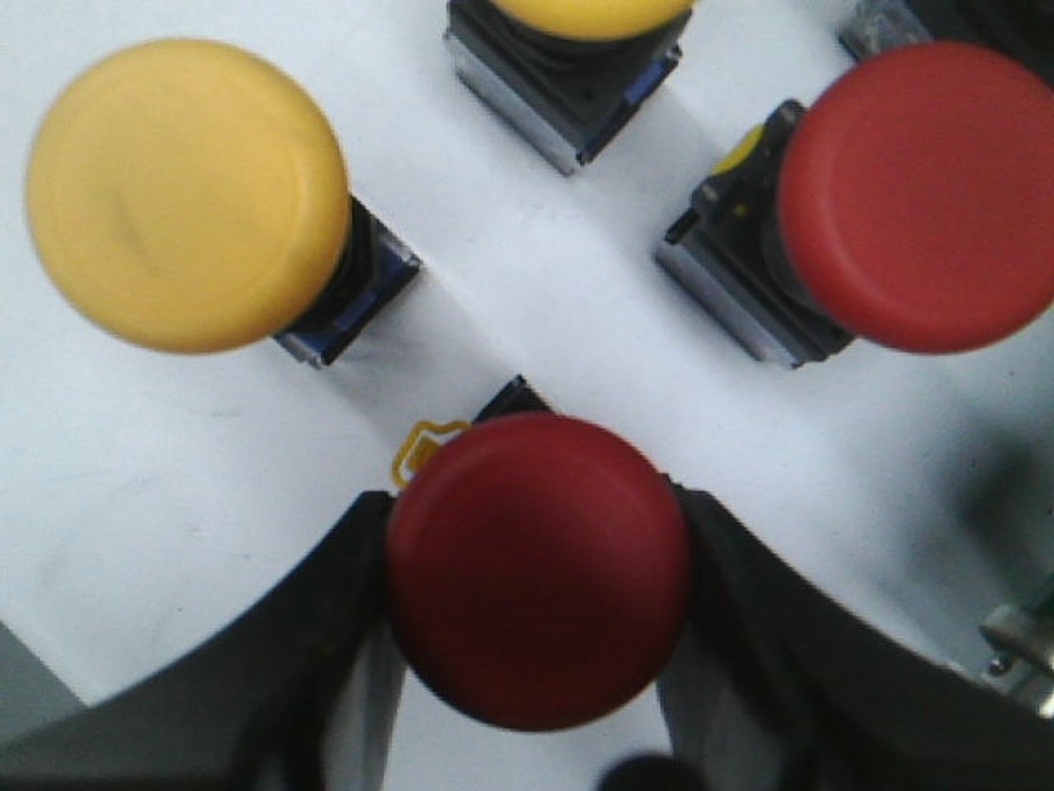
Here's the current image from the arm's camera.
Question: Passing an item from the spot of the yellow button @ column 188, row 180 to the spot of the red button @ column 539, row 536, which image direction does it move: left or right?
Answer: Right

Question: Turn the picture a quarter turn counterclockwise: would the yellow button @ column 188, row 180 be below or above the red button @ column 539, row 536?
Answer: Below

